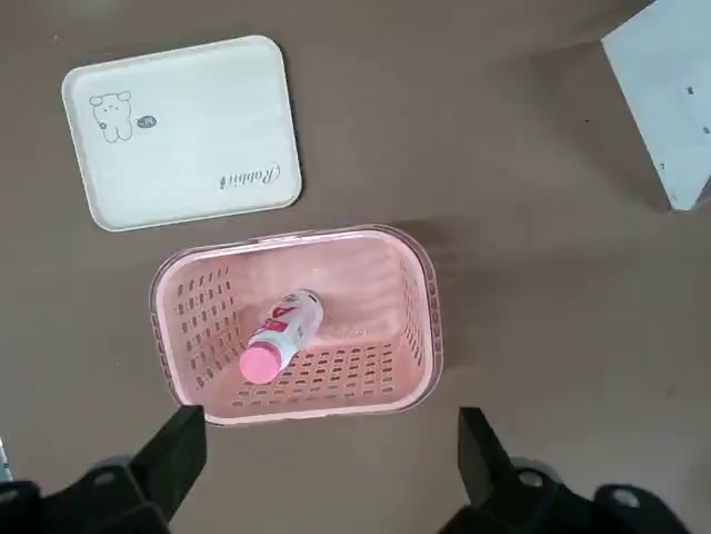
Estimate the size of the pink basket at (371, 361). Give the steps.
True span: about 29.6 cm
Opposite edges: (157, 343), (438, 312)
Span in pixels = sqrt((438 - 157)^2 + (343 - 312)^2) = 283 px
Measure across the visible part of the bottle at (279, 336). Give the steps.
True span: about 4.8 cm
Opposite edges: (264, 322), (296, 352)
Span in pixels = sqrt((296 - 264)^2 + (352 - 322)^2) = 44 px
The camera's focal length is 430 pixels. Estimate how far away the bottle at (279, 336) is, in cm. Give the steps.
Depth = focal length * true span / span in pixels = 430 * 4.8 / 44 = 46.9 cm
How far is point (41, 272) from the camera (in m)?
0.638
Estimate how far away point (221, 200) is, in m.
0.598
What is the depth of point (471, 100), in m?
0.552
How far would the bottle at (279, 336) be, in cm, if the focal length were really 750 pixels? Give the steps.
Depth = focal length * true span / span in pixels = 750 * 4.8 / 44 = 81.8 cm
